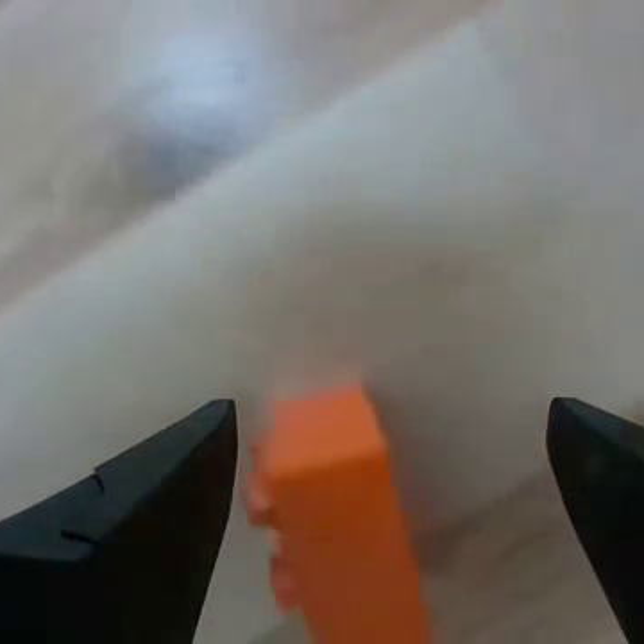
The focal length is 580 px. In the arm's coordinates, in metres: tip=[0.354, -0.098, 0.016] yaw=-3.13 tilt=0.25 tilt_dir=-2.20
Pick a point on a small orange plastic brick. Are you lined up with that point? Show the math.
Small orange plastic brick: pixel (330, 510)
Going straight down, the gripper lands at: (379, 412)
Error right in the picture ≈ -0.014 m
Error up in the picture ≈ -0.007 m
Picture right, in the arm's axes = (cos(yaw), sin(yaw)) = (cos(-3.13), sin(-3.13)) = (-1.000, -0.012)
Picture up, in the arm's axes = (-sin(yaw), cos(yaw)) = (0.012, -1.000)
Move = error right * picture right + error up * picture up = -0.014 * (-1.000, -0.012) + (-0.007) * (0.012, -1.000) = (0.014, 0.007) m
Target = tip + move = (0.354, -0.098) + (0.014, 0.007) = (0.368, -0.091) m
Distance to move = sqrt(0.014^2 + 0.007^2) = 0.016 m
Lined up (within 0.02 m)? 0.016 < 0.02, so yes
